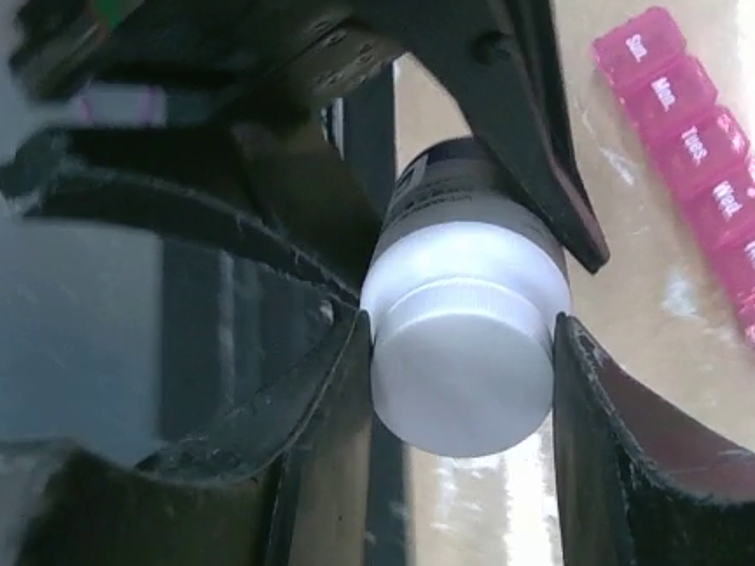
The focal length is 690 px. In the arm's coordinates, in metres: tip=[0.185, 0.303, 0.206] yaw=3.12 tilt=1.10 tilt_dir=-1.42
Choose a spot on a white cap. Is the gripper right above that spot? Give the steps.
White cap: at (464, 376)
Going straight down, the gripper lands at: (596, 360)
Gap right in the picture: about 0.002 m
Gap up in the picture: about -0.010 m
Picture right, in the arm's axes = (cos(yaw), sin(yaw)) = (cos(3.12), sin(3.12)) = (-1.000, 0.022)
Picture up, in the arm's axes = (-sin(yaw), cos(yaw)) = (-0.022, -1.000)
Move = gap right * picture right + gap up * picture up = 0.002 * (-1.000, 0.022) + (-0.010) * (-0.022, -1.000) = (-0.002, 0.010) m
Target = tip + move = (0.185, 0.303) + (-0.002, 0.010) = (0.183, 0.313) m
Distance to move = sqrt((-0.002)^2 + 0.010^2) = 0.010 m
Lined up (within 0.02 m)? 0.010 < 0.02, so yes
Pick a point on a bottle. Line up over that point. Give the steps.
Bottle: at (464, 297)
Going straight down, the gripper lands at: (596, 360)
Gap right in the picture: about 0.004 m
Gap up in the picture: about 0.005 m
Picture right, in the arm's axes = (cos(yaw), sin(yaw)) = (cos(3.12), sin(3.12)) = (-1.000, 0.022)
Picture up, in the arm's axes = (-sin(yaw), cos(yaw)) = (-0.022, -1.000)
Move = gap right * picture right + gap up * picture up = 0.004 * (-1.000, 0.022) + 0.005 * (-0.022, -1.000) = (-0.004, -0.005) m
Target = tip + move = (0.185, 0.303) + (-0.004, -0.005) = (0.181, 0.298) m
Distance to move = sqrt((-0.004)^2 + (-0.005)^2) = 0.006 m
Lined up before the move (within 0.02 m)? 0.006 < 0.02, so yes
